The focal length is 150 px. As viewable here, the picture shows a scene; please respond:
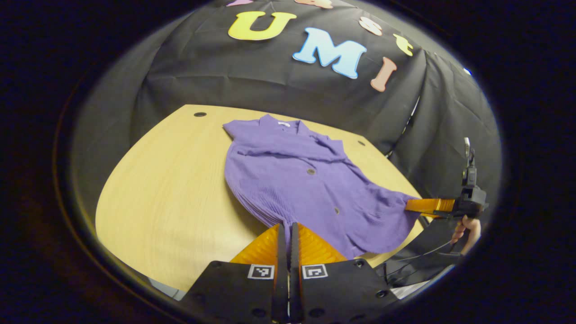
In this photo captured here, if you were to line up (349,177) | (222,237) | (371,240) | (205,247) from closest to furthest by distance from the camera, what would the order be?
(205,247) < (222,237) < (371,240) < (349,177)

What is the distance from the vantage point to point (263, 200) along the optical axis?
0.241m

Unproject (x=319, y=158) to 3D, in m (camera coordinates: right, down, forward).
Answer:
(0.097, -0.022, 0.430)

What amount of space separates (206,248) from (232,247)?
0.043 metres

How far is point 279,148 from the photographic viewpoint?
1.313ft

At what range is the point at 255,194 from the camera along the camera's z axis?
25.4 centimetres

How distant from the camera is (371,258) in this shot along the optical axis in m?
0.201

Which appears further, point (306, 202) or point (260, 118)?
point (260, 118)

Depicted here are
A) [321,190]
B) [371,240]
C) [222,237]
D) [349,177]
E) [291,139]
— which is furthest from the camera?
[291,139]

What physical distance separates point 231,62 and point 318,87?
0.495 m

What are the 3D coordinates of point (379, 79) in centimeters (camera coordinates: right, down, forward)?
(57.0, -60.7, 60.3)

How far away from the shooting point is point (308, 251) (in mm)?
93

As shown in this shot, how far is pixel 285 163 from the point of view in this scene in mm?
378

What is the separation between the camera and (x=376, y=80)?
611mm

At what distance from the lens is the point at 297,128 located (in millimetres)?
609

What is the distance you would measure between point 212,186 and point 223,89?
24.93 inches

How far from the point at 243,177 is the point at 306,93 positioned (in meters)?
0.639

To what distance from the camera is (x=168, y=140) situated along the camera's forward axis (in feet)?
1.080

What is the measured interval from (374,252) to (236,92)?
875mm

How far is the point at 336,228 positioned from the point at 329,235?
26mm

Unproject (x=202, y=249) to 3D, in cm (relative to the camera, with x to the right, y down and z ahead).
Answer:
(-13.4, 14.9, 15.8)

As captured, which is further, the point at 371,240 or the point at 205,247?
the point at 371,240

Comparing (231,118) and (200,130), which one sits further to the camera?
(231,118)
